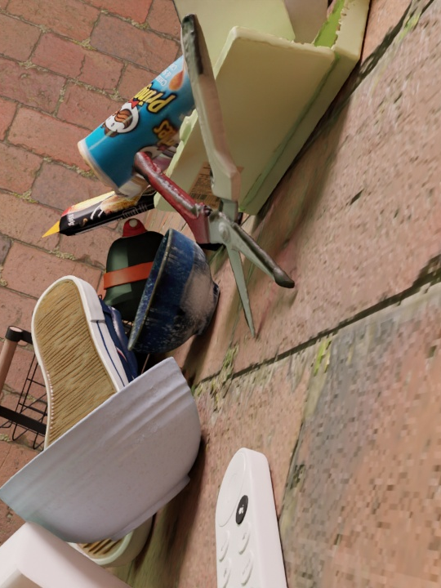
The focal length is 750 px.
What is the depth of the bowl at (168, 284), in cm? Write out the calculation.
Edge pixels: (183, 233), (142, 354)
True size ≈ 11.2 cm
Apparent size = √((183 − 142)² + (354 − 233)²) = 128 px
Depth = focal length × true size ÷ apparent size = 750 × 11.2 ÷ 128 = 65.6 cm
